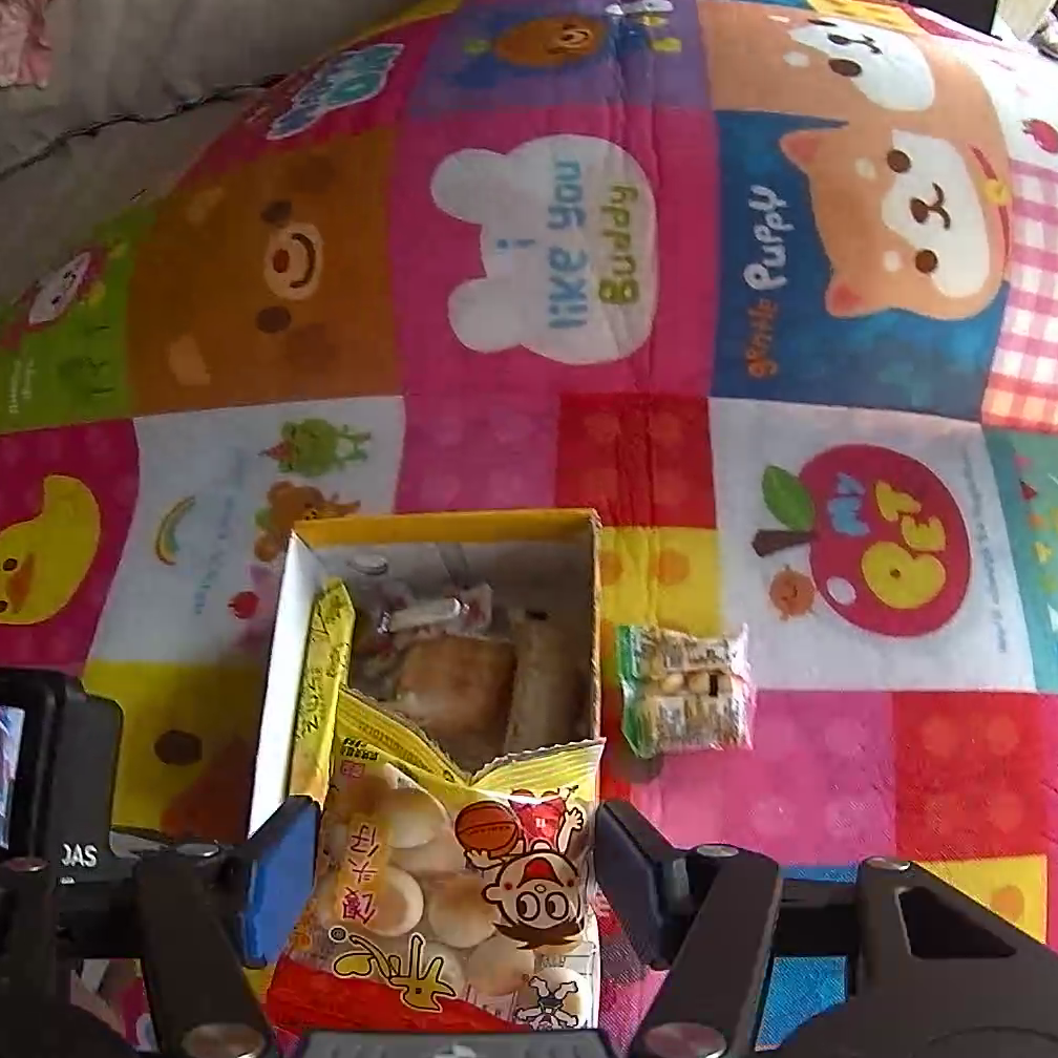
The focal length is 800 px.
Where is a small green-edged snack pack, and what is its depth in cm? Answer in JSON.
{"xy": [688, 693], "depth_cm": 40.5}
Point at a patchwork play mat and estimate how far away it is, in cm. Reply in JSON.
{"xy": [813, 782], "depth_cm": 38.8}
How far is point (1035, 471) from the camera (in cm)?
42.6
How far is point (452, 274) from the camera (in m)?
0.454
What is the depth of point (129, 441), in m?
0.542
